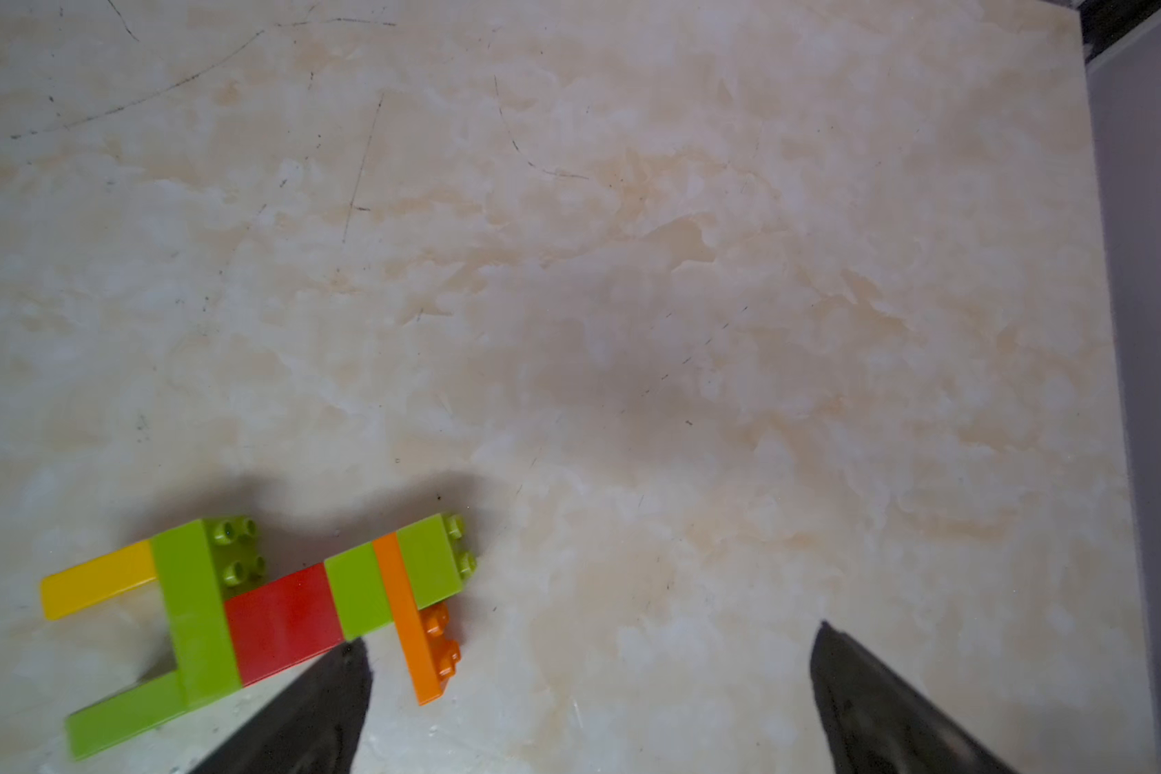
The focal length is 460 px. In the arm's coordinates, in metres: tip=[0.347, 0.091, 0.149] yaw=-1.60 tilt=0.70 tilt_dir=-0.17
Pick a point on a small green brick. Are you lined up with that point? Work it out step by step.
Small green brick: pixel (129, 713)
Spot straight below the gripper: (555, 575)
Gap right in the picture ≈ -0.159 m
Gap up in the picture ≈ -0.043 m
Picture right, in the arm's axes = (cos(yaw), sin(yaw)) = (cos(-1.60), sin(-1.60)) = (-0.029, -1.000)
Picture up, in the arm's axes = (-sin(yaw), cos(yaw)) = (1.000, -0.029)
Move = gap right × picture right + gap up × picture up = -0.159 × (-0.029, -1.000) + (-0.043) × (1.000, -0.029) = (-0.038, 0.160) m
Goal = tip + move = (0.347, 0.091) + (-0.038, 0.160) = (0.309, 0.251) m
Length of the move = √((-0.038)² + 0.160²) = 0.164 m
Lined up (within 0.02 m)? 0.164 ≥ 0.02, so no
